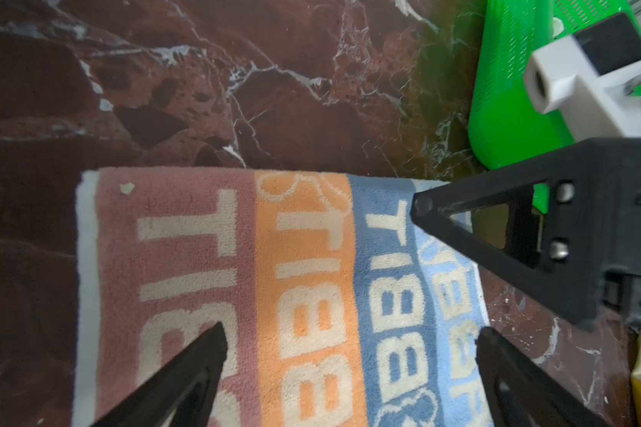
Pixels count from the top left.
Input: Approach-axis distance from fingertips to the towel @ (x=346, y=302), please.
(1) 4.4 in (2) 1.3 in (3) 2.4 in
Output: (3)
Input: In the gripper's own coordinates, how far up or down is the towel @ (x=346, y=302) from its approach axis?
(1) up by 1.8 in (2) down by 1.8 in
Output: (2)
